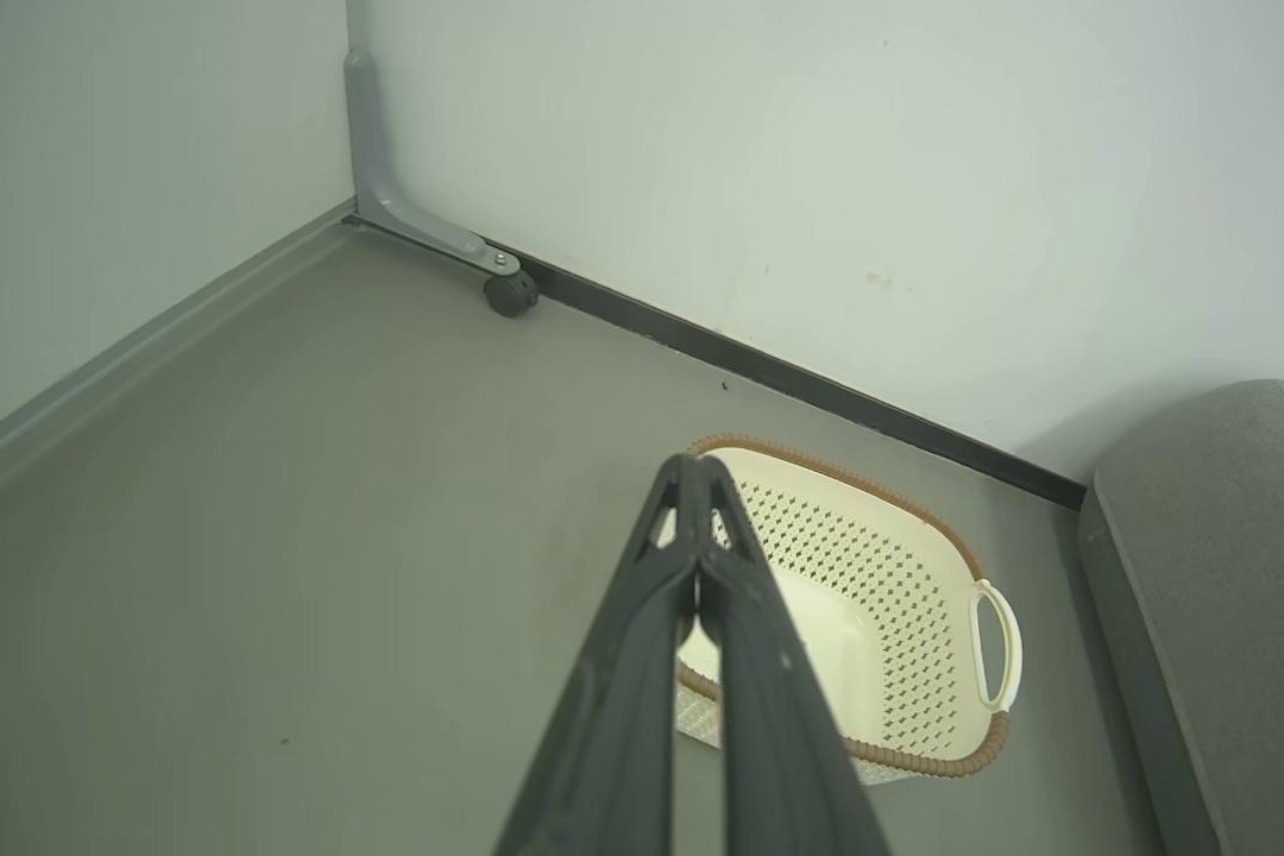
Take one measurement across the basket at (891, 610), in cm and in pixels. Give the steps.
True size ≈ 26.5 cm
Edge pixels: (811, 456), (975, 770)
Size in pixels = √((975 - 811)² + (770 - 456)²) = 354 px
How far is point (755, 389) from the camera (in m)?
0.78
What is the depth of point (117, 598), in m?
0.40
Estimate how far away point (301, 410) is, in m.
0.55
